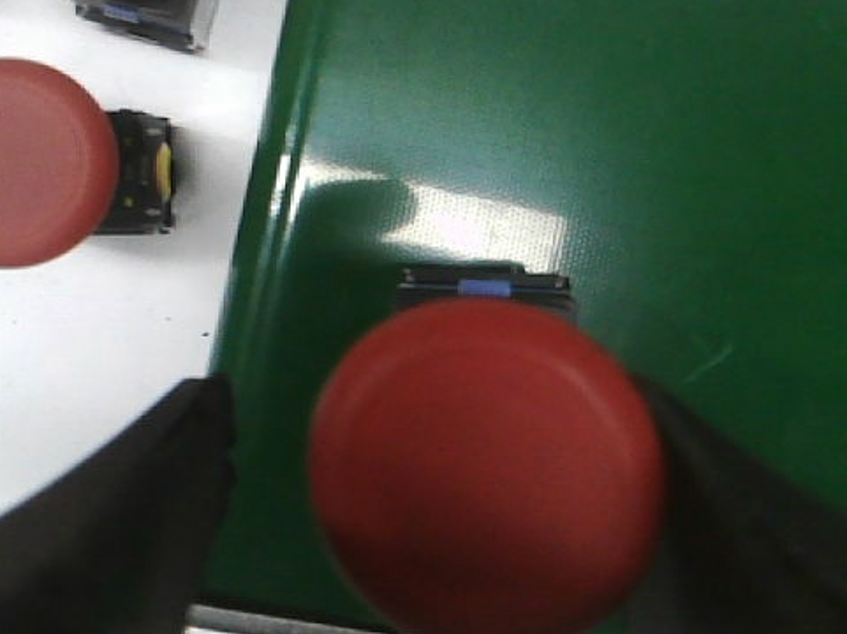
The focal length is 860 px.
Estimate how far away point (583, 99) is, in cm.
17.1
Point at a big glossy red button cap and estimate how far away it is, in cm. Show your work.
Position in the image: (486, 467)
Edges: (310, 476), (662, 476)
Size in the image = 662 - 310 = 352 px
True size ≈ 4.1 cm
Depth = focal length · true size / size in the image = 860 · 4.1 / 352 = 10.0 cm
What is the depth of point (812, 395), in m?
0.18
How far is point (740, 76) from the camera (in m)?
0.17
